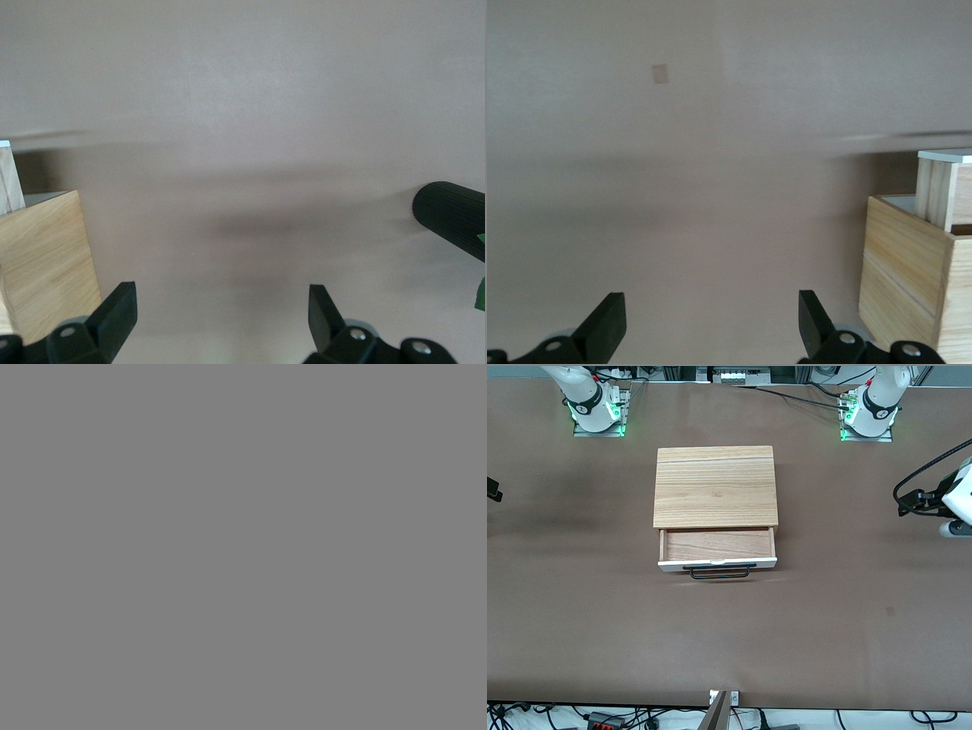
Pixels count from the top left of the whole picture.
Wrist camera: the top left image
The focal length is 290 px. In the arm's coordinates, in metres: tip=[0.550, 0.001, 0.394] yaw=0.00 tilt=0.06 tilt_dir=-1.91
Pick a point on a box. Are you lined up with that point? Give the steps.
Box: at (45, 259)
Going straight down, the gripper lands at: (240, 178)
Gap right in the picture ≈ -0.313 m
Gap up in the picture ≈ -0.110 m
Picture right, in the arm's axes = (cos(yaw), sin(yaw)) = (cos(0.00), sin(0.00)) = (1.000, 0.000)
Picture up, in the arm's axes = (-sin(yaw), cos(yaw)) = (0.000, 1.000)
Move = gap right × picture right + gap up × picture up = -0.313 × (1.000, 0.000) + (-0.110) × (0.000, 1.000) = (-0.313, -0.110) m
Target = tip + move = (0.550, 0.001) + (-0.313, -0.110) = (0.237, -0.109) m
Distance to move = √((-0.313)² + (-0.110)²) = 0.332 m
Lined up (within 0.02 m)? 0.332 ≥ 0.02, so no
